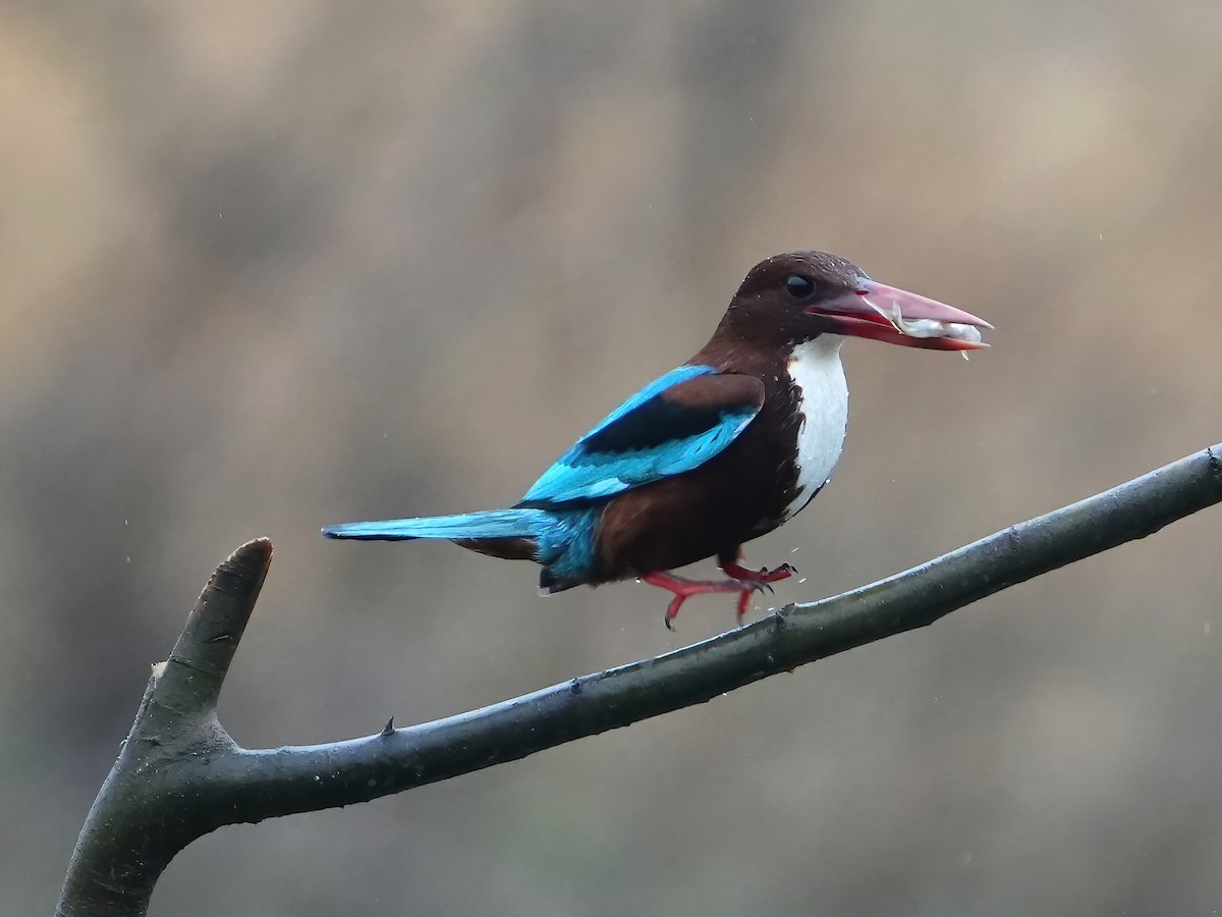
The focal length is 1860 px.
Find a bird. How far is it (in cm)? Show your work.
Location: (704, 441)
Edges: (328, 534), (934, 300)
Apparent span = sqrt((934 - 328)^2 + (534 - 300)^2) = 650 px
Physical span: about 22.5 cm
Distance from the camera = focal length * physical span / apparent span = 1860 * 22.5 / 650 = 64.4 cm
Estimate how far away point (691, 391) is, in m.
0.645
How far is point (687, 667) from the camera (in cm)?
59.9
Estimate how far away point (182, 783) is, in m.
0.616
